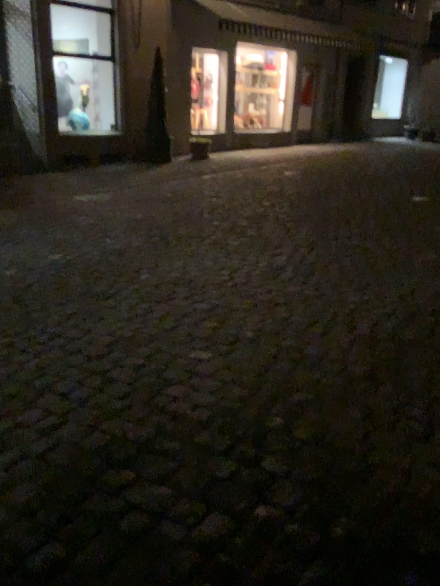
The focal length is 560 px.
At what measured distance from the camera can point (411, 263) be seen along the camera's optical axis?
4.71m

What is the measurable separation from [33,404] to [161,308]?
1.34 m

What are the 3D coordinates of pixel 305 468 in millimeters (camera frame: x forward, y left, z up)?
(2116, -326, -669)

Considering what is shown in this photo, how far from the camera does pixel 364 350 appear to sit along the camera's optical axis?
10.2 ft

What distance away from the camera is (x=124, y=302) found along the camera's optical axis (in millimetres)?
4006

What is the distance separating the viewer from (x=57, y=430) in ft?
8.12

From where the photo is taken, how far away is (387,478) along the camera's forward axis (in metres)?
2.04

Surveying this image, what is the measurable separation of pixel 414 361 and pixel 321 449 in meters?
0.98

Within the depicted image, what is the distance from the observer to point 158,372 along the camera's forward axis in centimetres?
298

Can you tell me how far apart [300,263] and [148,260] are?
1.35m

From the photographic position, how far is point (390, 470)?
81.4 inches

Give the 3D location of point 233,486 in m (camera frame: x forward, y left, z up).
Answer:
(2.05, -0.05, -0.72)

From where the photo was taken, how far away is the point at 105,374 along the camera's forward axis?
2975 millimetres

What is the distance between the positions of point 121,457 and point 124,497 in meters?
0.25

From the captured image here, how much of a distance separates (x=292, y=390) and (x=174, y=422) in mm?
617

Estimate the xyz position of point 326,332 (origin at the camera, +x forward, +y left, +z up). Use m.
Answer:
(3.39, -0.65, -0.24)

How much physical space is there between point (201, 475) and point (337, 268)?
114 inches

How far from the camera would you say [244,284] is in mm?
4303
